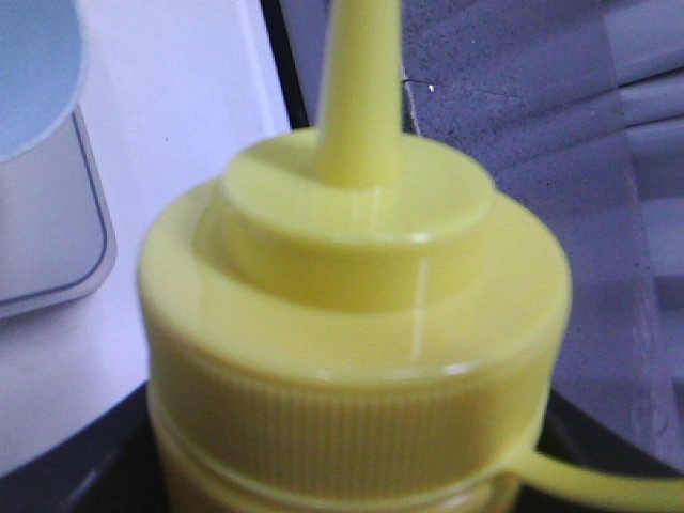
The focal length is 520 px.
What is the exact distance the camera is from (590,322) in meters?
0.50

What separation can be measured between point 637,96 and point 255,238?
86.3 cm

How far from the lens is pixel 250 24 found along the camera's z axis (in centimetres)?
34.7

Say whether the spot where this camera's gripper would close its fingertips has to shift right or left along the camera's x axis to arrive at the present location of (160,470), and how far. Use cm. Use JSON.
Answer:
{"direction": "left", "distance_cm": 2.8}

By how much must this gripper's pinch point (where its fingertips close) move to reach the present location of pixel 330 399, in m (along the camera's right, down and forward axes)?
(-0.004, -0.016, -0.062)

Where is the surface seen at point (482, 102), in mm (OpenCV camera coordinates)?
(102, -100, 374)

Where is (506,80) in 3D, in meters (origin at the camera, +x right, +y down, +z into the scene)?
(0.132, -0.129, 0.418)

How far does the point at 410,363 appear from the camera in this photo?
57 mm

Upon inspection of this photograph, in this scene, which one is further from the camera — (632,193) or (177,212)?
(632,193)

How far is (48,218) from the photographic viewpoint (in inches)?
7.71

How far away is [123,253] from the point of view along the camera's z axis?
0.26 meters

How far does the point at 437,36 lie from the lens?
0.33 metres

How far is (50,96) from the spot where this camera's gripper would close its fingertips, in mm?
98

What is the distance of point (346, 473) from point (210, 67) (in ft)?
0.98

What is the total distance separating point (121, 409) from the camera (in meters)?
0.08

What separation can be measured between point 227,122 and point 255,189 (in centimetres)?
26.6

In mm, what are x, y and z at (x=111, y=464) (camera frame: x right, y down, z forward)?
(-28, 27, 66)

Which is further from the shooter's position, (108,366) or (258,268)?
(108,366)

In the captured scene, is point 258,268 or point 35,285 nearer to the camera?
point 258,268

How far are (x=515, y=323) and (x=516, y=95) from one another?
409mm

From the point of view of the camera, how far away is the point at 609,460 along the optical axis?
0.212ft

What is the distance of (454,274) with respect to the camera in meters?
0.06

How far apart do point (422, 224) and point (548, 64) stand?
523 mm

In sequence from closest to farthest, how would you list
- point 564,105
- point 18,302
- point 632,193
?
point 18,302 → point 564,105 → point 632,193

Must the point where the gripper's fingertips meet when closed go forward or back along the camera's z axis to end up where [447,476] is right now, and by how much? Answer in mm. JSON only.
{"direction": "back", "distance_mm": 54}

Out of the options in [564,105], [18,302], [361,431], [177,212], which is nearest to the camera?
[361,431]

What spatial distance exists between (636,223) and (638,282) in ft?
0.30
